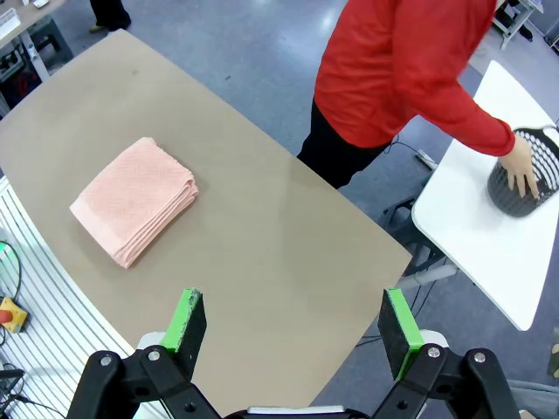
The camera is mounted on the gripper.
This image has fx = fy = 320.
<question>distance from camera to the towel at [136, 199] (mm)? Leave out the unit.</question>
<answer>641</answer>
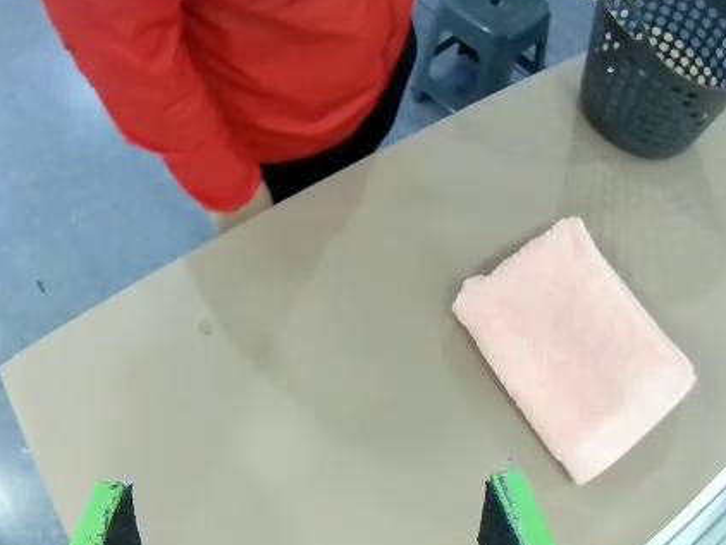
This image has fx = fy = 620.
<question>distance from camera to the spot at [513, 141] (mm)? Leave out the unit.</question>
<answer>851</answer>
